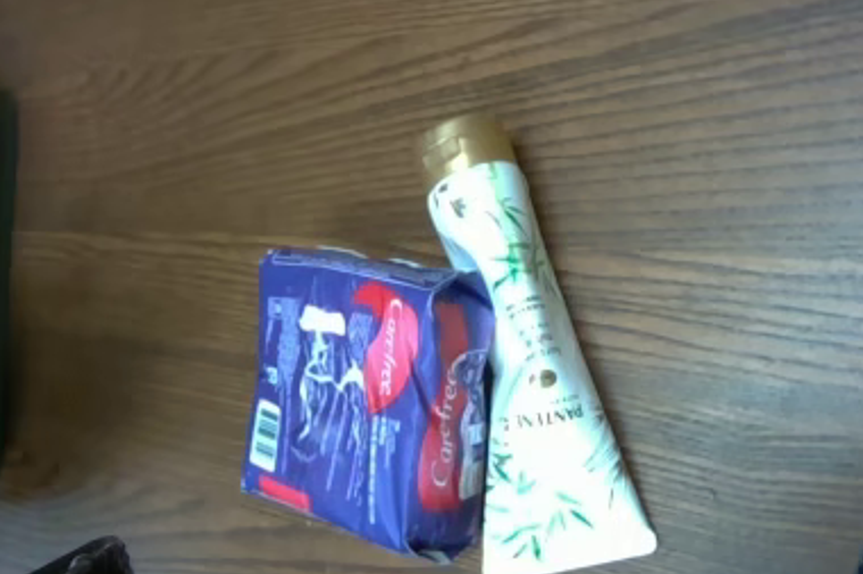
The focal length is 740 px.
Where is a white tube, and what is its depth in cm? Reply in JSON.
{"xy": [568, 525], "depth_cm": 31.7}
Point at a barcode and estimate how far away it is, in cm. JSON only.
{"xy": [264, 416], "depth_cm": 36.2}
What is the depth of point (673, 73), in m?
0.347
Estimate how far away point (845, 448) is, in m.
0.298
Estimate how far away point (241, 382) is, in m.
0.447
